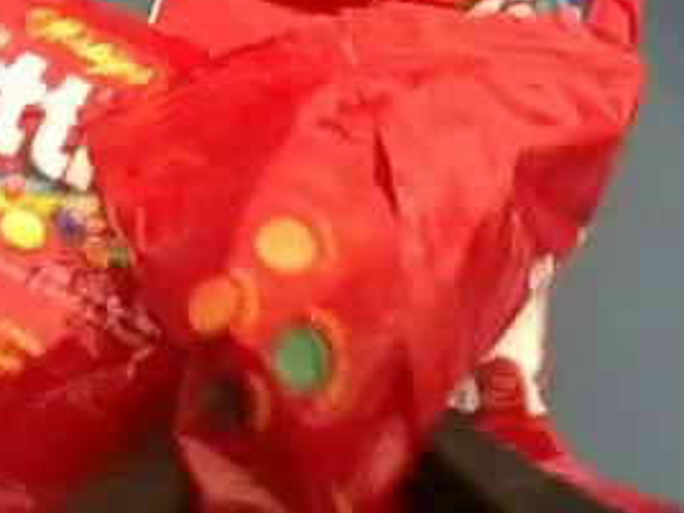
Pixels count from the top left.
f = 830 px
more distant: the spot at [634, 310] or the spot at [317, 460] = The spot at [634, 310]
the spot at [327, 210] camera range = 86 mm
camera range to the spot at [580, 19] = 123 mm
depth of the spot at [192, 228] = 87 mm
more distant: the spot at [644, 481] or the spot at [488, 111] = The spot at [644, 481]
